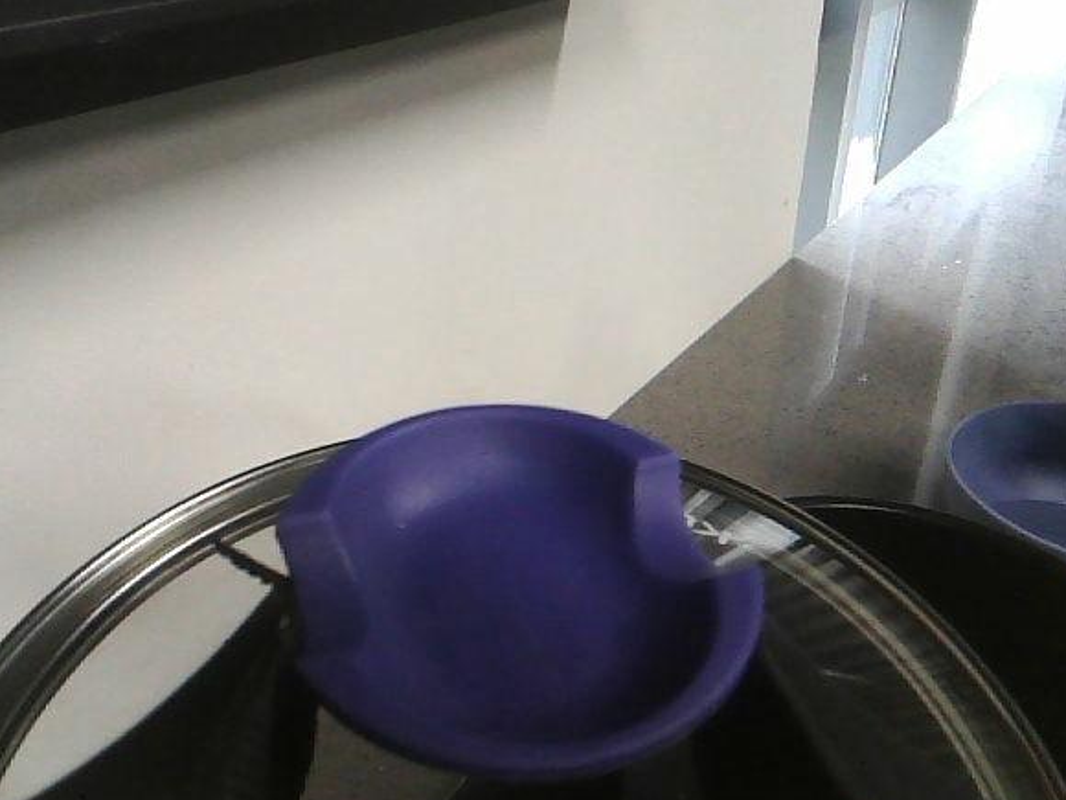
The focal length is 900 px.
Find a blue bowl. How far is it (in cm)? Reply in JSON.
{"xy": [521, 617], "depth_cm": 10.6}
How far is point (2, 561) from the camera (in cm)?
30.1
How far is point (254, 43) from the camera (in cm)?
25.0
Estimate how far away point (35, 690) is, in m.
0.15
